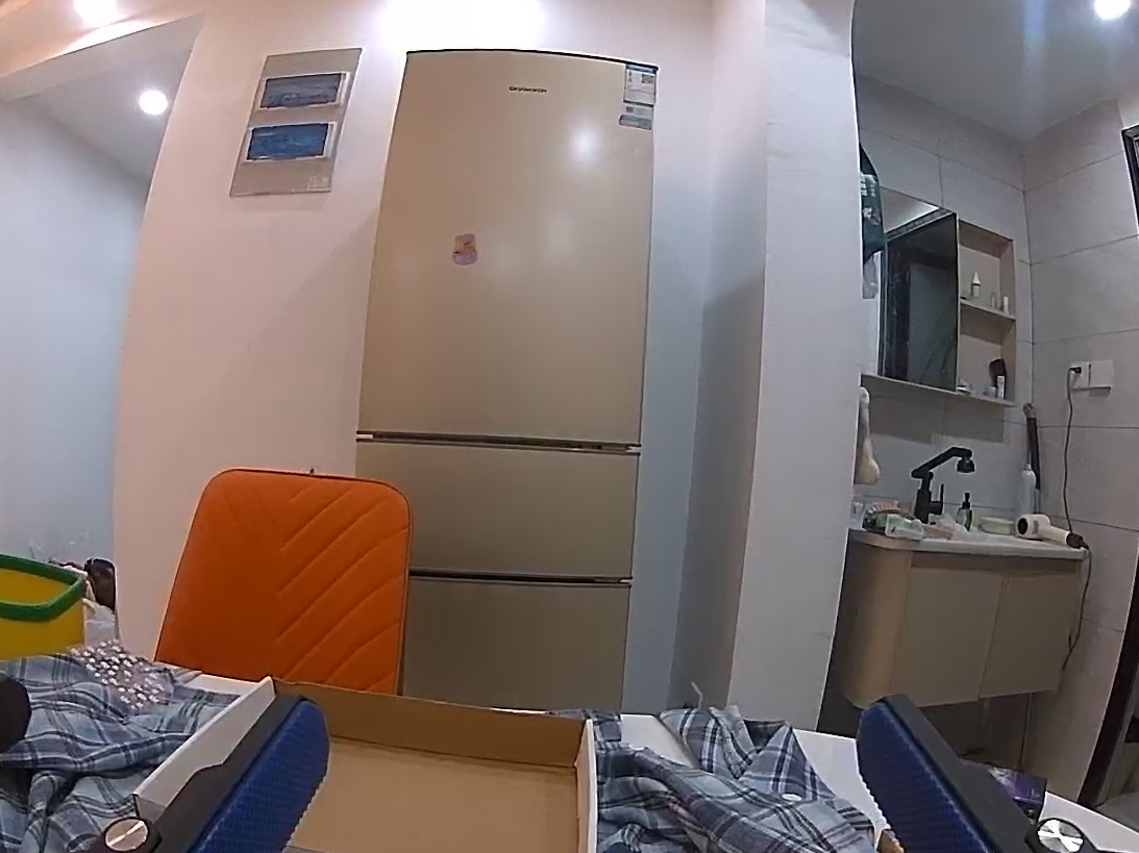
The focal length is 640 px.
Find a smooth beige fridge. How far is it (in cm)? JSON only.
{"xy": [503, 348], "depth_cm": 111.5}
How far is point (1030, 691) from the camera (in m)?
1.436
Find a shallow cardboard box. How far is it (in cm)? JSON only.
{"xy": [446, 813], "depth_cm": 35.4}
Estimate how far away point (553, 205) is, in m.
1.100
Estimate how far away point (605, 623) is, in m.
1.190
